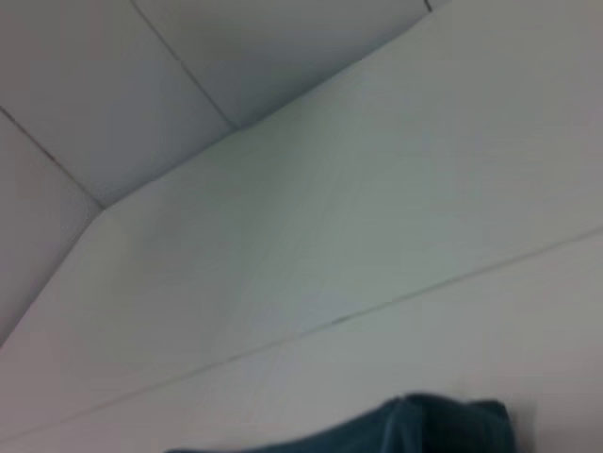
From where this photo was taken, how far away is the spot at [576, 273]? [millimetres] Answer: 340 mm
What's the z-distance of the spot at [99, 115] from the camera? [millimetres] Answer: 1073 mm
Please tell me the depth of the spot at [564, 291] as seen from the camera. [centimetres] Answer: 33.6 cm
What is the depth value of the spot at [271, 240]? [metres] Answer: 0.620 m
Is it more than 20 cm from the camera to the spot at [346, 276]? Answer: yes
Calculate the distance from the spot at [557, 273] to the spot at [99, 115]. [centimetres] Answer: 93.3 cm
